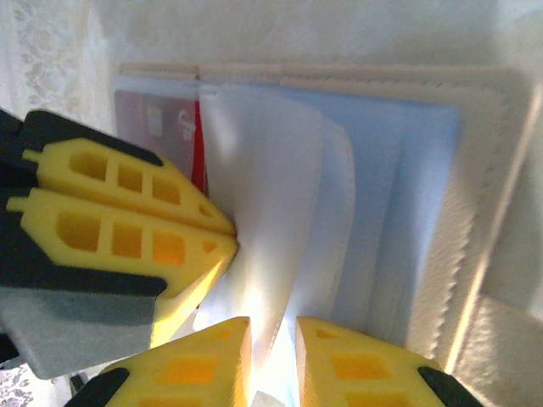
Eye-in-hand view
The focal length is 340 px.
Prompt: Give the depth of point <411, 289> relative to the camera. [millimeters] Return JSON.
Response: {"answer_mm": 72}

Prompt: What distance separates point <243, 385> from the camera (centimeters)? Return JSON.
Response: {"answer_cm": 7.6}

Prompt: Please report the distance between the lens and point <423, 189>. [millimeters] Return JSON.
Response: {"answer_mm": 66}

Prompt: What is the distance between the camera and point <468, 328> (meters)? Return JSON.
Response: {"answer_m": 0.069}

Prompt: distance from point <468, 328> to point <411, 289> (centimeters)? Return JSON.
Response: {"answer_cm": 1.4}

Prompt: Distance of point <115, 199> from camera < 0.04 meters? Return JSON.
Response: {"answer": false}

